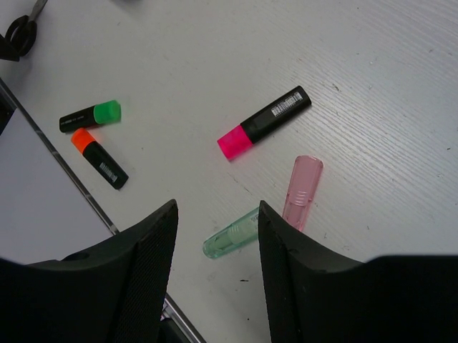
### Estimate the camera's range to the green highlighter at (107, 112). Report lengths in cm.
37cm

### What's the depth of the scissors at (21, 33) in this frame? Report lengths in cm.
45cm

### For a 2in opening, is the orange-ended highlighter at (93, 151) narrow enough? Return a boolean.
true

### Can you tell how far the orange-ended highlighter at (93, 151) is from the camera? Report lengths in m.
0.37m

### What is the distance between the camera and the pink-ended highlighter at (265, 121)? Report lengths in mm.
288mm

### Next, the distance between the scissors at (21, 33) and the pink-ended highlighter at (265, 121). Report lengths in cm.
44cm

